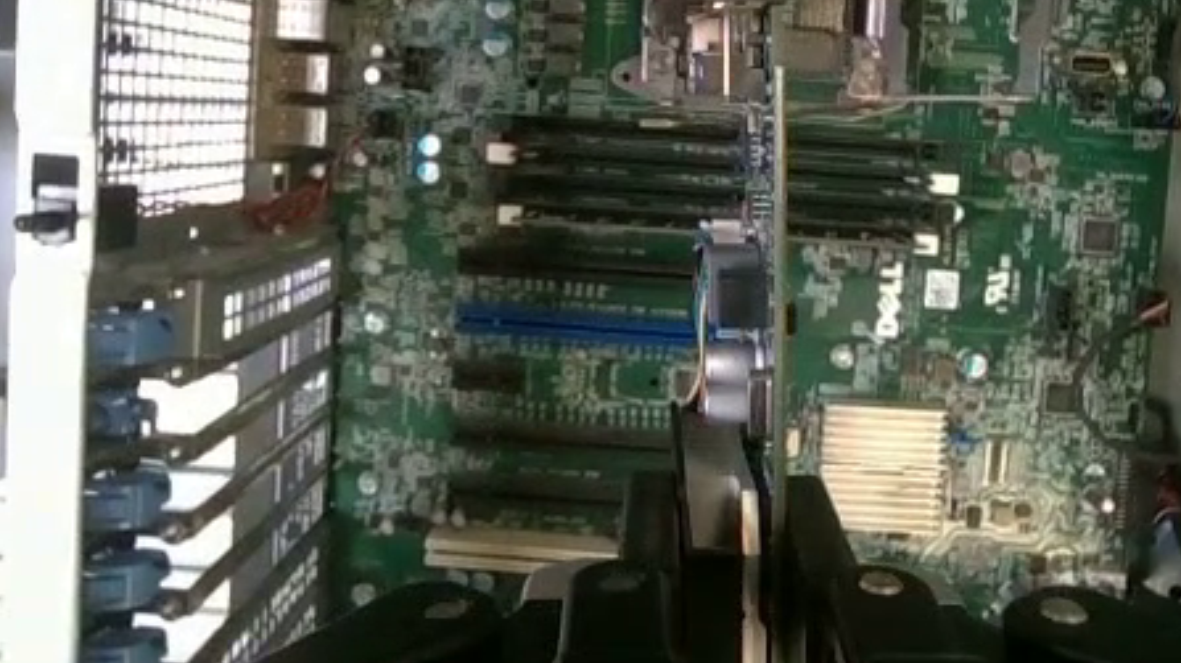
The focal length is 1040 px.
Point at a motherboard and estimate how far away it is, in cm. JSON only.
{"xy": [529, 180], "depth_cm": 35.3}
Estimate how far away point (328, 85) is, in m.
0.347
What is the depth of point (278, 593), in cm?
32.6
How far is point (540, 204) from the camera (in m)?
0.354
